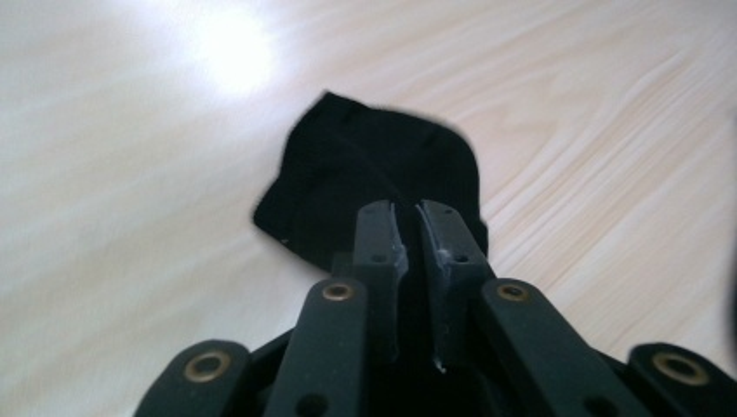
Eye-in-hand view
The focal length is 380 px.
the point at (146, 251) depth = 13 cm
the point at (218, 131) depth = 16 cm
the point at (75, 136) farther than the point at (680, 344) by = 3 cm
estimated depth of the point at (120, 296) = 12 cm
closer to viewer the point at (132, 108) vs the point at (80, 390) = the point at (80, 390)
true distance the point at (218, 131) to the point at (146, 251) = 6 cm
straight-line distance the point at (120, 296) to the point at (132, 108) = 8 cm
